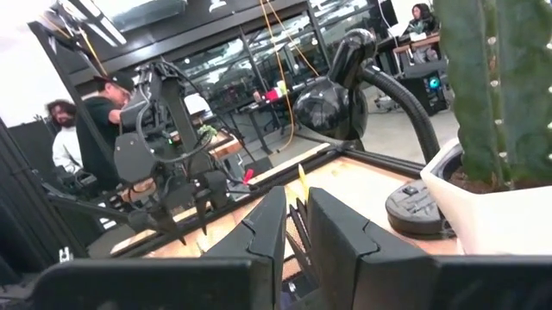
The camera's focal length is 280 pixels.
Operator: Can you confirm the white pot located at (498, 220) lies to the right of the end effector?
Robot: Yes.
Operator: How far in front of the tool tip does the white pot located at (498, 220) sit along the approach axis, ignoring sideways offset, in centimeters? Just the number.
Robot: 8.8
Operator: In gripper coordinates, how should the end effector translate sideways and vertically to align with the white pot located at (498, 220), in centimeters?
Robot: right 16.3, down 6.9
